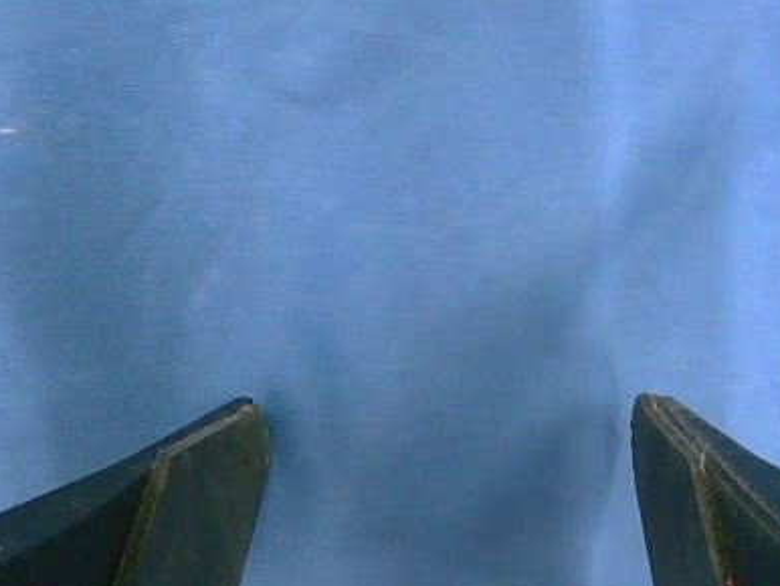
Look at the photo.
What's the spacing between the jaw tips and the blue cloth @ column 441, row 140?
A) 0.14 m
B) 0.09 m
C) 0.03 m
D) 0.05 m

D

